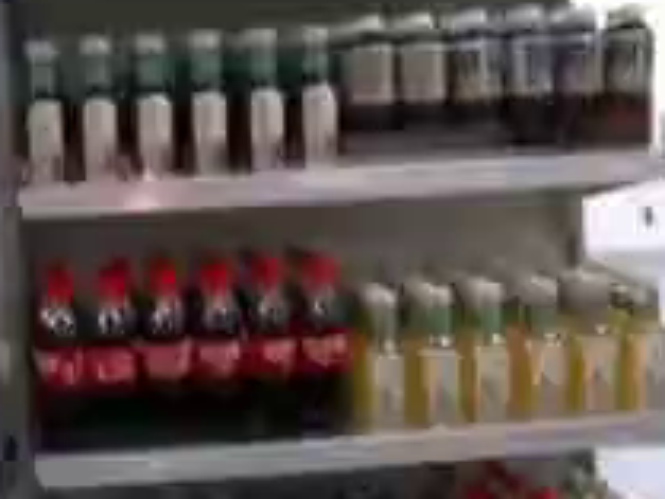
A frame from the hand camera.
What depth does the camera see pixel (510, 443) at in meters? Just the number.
1.47

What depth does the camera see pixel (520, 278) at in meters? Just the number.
1.57

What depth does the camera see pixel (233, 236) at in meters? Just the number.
1.70

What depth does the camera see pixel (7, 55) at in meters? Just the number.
1.38

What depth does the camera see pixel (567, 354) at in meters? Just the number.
1.51

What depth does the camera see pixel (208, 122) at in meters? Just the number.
1.44

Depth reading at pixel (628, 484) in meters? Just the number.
2.02

